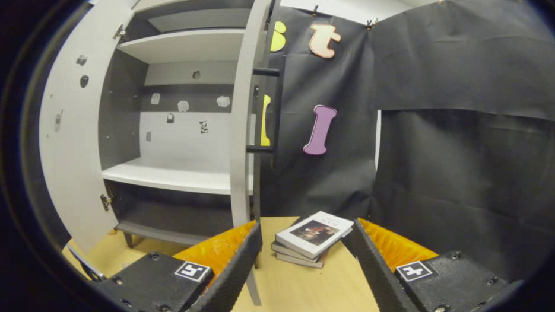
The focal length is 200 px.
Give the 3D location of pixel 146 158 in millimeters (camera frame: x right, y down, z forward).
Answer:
(-544, 16, 643)

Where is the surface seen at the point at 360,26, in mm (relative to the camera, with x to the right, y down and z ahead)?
(484, -928, 837)

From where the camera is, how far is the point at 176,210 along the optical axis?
676 mm

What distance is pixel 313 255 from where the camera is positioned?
517 millimetres

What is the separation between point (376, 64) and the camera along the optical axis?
2.753 ft

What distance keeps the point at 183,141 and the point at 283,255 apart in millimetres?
612

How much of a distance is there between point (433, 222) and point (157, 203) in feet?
4.065

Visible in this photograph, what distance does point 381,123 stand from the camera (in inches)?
35.36

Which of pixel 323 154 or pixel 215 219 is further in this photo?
pixel 323 154

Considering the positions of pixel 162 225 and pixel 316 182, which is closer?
pixel 162 225

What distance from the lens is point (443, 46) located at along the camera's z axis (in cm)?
41.2

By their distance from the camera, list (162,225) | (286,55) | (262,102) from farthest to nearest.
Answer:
1. (286,55)
2. (162,225)
3. (262,102)

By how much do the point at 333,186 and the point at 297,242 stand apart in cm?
54.2

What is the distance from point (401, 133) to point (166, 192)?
1116 millimetres

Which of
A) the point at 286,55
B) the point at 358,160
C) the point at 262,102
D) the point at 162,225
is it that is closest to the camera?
the point at 262,102

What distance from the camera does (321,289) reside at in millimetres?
469

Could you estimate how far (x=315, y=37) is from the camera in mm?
843

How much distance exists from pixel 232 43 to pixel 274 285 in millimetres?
843

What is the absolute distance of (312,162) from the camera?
38.86 inches

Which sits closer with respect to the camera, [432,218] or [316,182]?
[432,218]

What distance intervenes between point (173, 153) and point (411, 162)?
3.433 ft

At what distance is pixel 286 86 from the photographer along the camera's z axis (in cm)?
87.6

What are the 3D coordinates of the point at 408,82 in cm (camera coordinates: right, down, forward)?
(59.6, -38.7, 65.5)
